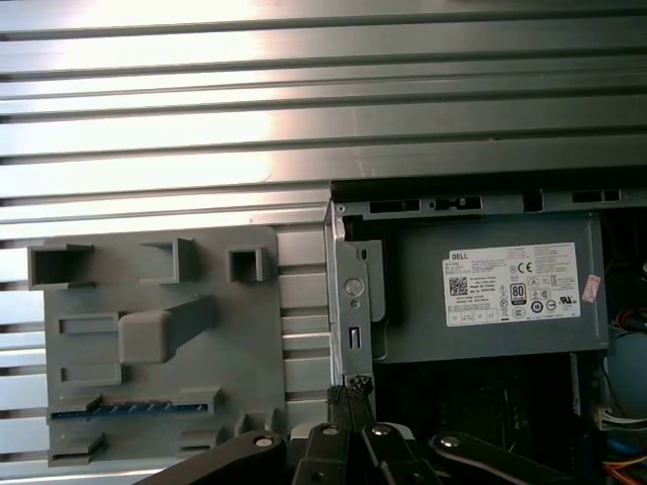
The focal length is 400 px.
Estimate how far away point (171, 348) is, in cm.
24.2
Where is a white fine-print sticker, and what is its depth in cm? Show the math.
Location: (518, 283)
Edges: (445, 289), (577, 279)
Size in the image = √((577 - 445)² + (289 - 279)²) = 132 px
True size ≈ 7.6 cm
Depth = focal length × true size / size in the image = 400 × 7.6 / 132 = 23.0 cm
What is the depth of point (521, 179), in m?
0.214
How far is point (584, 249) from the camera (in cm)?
22.6
